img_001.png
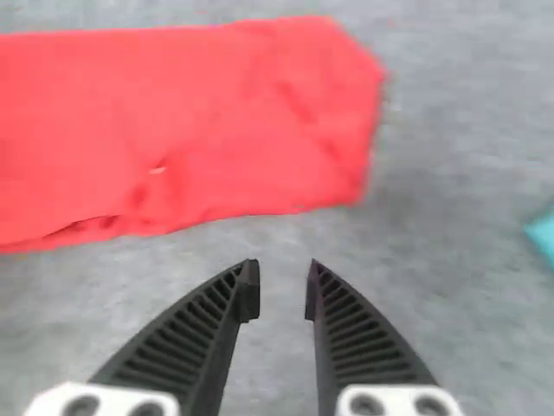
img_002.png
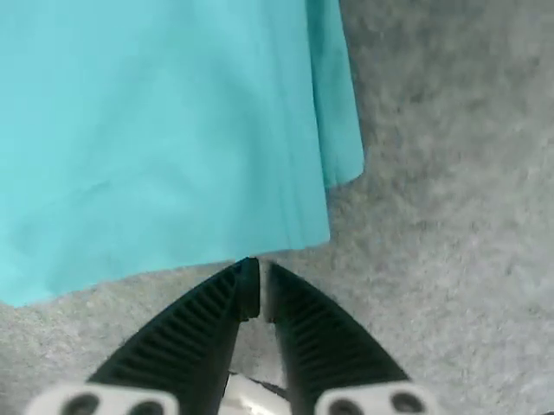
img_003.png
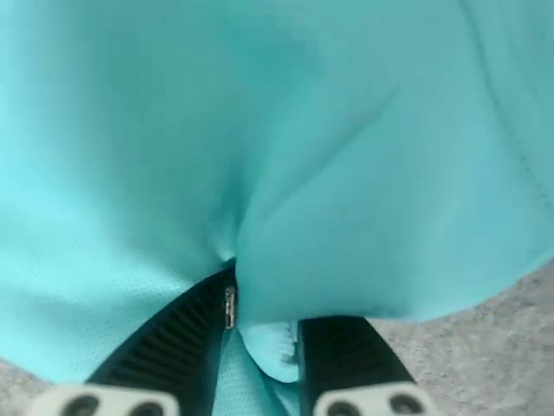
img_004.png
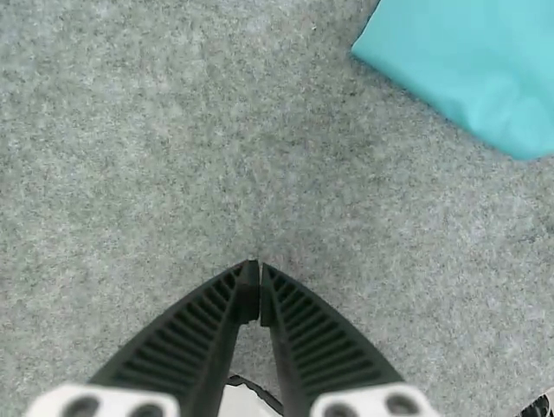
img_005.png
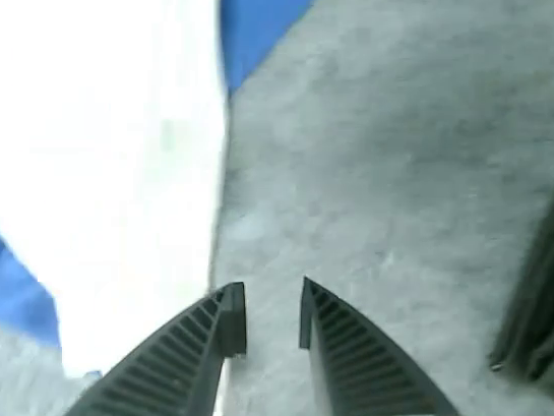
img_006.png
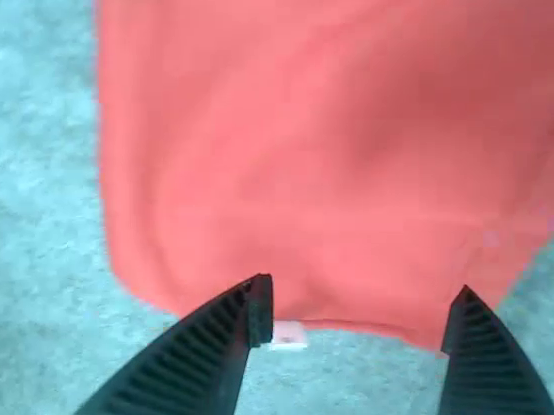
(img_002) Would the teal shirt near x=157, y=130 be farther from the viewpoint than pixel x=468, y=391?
no
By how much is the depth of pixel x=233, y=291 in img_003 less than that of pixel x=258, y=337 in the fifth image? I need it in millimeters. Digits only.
116
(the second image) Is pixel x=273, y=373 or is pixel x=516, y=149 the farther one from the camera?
pixel x=273, y=373
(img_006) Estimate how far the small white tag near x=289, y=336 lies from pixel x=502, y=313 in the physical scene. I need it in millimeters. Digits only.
101
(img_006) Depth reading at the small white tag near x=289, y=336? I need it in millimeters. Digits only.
218
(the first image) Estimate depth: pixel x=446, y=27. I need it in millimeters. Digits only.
283
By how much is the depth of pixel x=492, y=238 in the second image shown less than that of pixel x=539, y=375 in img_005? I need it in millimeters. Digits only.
35
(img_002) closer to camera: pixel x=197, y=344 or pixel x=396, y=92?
pixel x=197, y=344
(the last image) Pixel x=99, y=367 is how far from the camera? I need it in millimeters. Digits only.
238
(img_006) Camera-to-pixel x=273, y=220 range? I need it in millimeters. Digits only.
195
